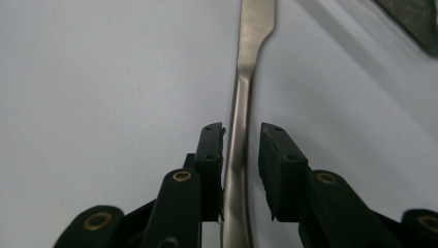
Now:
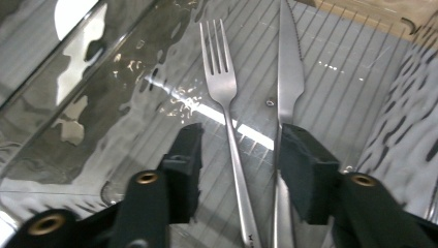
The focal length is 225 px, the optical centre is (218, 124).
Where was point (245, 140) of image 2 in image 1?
out of view
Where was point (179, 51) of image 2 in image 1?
out of view
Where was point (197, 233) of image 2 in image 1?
out of view
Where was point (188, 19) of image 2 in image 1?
out of view
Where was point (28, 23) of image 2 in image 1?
out of view
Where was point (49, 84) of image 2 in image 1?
out of view
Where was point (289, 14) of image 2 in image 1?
out of view
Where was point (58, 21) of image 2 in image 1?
out of view
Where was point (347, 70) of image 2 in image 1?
out of view
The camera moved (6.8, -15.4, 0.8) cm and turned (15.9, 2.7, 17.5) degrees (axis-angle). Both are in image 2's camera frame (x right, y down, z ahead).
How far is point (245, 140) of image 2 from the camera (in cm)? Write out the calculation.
Match in image 1: out of view, so can't triangulate
Depth by eye ≈ 16.9 cm
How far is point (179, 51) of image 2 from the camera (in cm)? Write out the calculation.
Match in image 1: out of view, so can't triangulate
Depth by eye ≈ 16.6 cm
